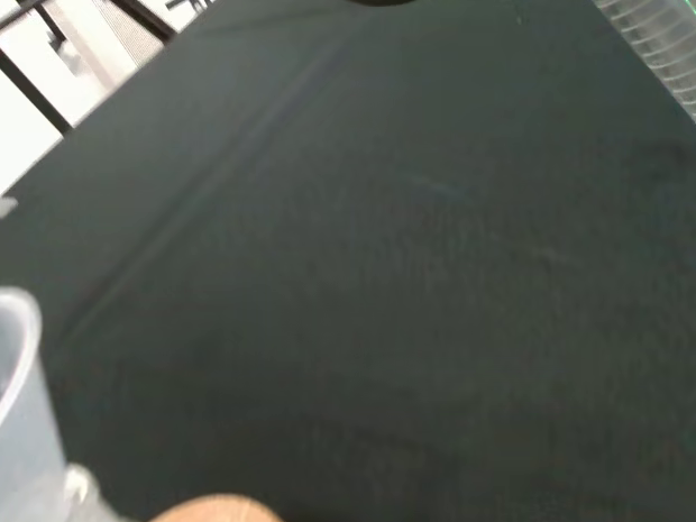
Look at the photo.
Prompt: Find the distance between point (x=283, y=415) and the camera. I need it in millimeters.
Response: 279

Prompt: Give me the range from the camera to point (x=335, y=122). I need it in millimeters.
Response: 439

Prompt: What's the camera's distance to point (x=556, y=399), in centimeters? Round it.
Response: 23

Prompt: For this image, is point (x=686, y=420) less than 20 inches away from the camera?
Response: Yes

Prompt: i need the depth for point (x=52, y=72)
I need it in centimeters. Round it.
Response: 257

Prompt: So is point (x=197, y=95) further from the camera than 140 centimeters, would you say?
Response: No

